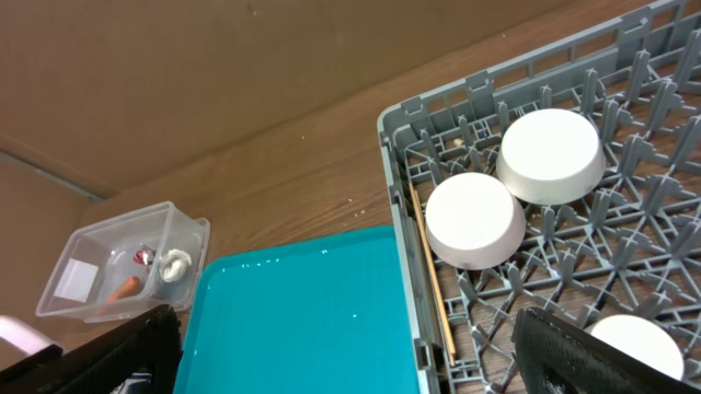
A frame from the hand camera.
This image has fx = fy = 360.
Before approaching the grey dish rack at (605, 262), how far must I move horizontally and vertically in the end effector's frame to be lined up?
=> Right by 28.2cm / down by 15.6cm.
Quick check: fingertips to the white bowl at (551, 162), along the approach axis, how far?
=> 30.0cm.
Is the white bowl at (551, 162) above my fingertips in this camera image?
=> Yes.
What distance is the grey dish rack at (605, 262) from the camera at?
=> 38.7cm.
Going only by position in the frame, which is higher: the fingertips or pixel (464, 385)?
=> The fingertips.
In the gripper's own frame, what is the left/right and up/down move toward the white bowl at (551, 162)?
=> Right by 22.3cm / down by 5.7cm.
